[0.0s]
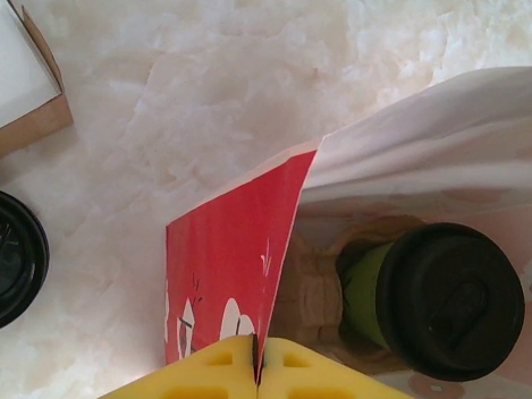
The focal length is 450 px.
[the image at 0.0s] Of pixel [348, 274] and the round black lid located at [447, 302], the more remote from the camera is pixel [348, 274].
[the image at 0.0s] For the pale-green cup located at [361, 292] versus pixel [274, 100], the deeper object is pixel [274, 100].
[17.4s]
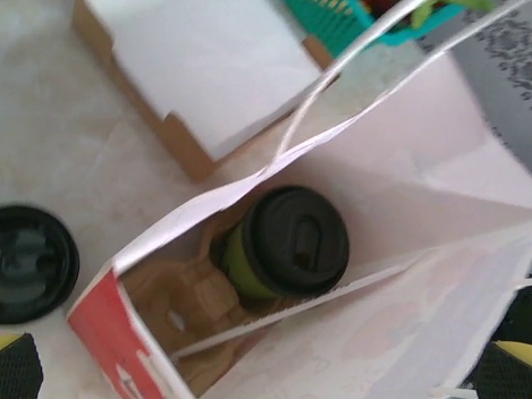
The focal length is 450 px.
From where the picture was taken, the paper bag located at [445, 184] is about 282 mm away.
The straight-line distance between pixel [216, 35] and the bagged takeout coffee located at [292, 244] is 264 mm.
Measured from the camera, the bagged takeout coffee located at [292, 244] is 330 mm away.
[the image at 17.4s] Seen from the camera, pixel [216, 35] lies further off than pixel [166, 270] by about 99 mm.
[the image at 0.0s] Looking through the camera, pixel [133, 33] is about 335 mm away.
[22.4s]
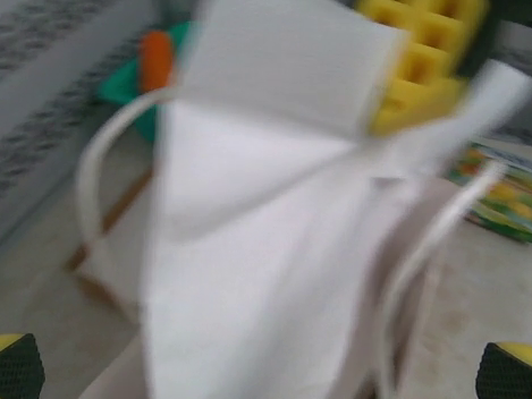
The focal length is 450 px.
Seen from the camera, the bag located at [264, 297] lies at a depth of 156 mm.
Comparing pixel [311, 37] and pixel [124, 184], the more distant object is pixel [124, 184].
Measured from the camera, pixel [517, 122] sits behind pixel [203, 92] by 591 mm.
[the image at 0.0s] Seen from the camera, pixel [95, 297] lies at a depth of 304 mm.
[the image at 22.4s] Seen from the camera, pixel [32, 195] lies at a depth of 656 mm.
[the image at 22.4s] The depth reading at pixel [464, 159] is 628 mm.
